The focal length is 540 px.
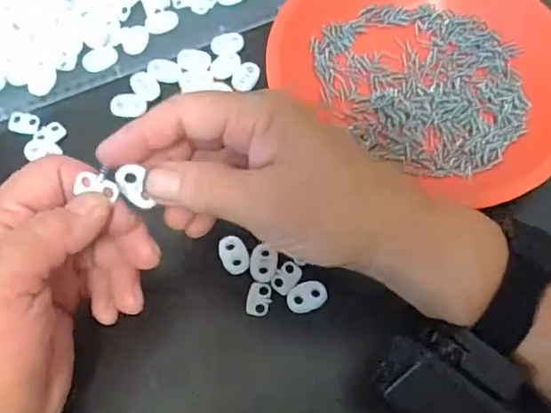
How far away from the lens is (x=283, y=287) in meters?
0.306

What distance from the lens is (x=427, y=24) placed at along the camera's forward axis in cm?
38.0

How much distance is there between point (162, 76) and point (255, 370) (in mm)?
200

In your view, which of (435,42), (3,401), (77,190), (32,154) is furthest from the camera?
(435,42)

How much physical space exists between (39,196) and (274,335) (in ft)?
0.596

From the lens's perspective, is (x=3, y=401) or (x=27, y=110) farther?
(x=27, y=110)

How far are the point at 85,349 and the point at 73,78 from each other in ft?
0.560

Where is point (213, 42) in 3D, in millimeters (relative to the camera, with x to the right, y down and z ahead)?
(-42, -112, 371)

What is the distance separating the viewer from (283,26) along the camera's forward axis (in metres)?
0.349

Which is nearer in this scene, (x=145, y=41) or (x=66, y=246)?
(x=66, y=246)

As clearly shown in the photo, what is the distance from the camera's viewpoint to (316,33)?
0.368 metres

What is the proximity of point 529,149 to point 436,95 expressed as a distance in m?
0.066

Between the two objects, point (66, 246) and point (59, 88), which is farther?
point (59, 88)

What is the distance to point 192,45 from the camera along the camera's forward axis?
369mm

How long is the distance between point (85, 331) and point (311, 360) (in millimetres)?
139

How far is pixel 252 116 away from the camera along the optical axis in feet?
0.744

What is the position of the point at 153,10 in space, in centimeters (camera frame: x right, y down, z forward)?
(-8.4, -13.5, 37.3)

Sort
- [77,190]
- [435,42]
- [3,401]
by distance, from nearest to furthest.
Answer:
[3,401] → [77,190] → [435,42]

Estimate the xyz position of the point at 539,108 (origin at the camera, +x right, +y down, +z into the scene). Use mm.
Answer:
(167, -62, 344)

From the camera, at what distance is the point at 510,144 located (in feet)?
1.107

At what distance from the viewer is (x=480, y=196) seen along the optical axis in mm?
310

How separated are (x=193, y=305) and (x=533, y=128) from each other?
0.240 meters

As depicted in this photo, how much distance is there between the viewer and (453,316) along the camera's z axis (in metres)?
0.232
